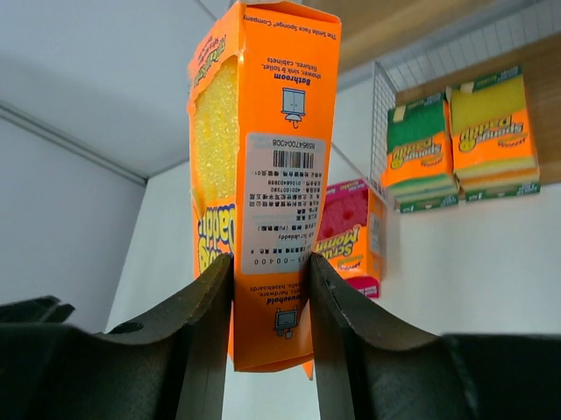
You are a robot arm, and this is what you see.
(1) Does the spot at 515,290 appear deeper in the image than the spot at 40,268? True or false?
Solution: False.
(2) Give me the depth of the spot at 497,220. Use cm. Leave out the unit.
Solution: 36.8
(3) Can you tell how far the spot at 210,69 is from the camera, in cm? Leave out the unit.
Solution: 14.1
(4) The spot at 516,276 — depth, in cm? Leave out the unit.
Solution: 33.8
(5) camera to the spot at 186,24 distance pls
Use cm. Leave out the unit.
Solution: 55.5
